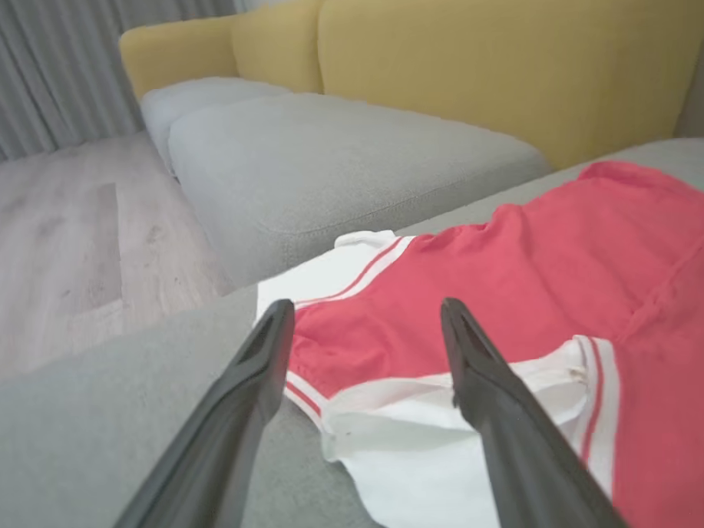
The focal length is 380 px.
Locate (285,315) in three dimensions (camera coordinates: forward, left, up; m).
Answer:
(0.100, 0.017, -0.014)

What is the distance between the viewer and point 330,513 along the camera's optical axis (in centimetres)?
15.4

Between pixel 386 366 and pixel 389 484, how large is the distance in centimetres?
6.4

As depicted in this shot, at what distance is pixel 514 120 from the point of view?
763 millimetres

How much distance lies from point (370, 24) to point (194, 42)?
1.644 meters

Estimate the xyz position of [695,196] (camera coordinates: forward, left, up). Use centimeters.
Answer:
(32.3, -31.4, 6.2)

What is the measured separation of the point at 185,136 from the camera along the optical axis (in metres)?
1.076

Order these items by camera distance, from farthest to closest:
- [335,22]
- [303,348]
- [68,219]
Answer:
[68,219] → [335,22] → [303,348]

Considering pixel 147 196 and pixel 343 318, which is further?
pixel 147 196

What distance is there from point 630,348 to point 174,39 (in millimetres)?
2723

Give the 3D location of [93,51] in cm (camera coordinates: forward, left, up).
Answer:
(276.5, 186.7, 153.5)

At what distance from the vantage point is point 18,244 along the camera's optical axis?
4.638 ft

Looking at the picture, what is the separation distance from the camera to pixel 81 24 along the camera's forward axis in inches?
105.17

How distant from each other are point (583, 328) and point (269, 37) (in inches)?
77.67

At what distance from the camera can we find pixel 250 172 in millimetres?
667

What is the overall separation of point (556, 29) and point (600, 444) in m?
0.731

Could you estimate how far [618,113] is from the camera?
2.071 ft

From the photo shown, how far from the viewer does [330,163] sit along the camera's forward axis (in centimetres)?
62.7

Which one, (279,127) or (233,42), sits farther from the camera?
(233,42)

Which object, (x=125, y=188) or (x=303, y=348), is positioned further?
(x=125, y=188)

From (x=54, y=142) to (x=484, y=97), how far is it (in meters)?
3.298

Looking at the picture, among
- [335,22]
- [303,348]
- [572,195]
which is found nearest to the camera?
[303,348]

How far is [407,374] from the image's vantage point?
198 mm
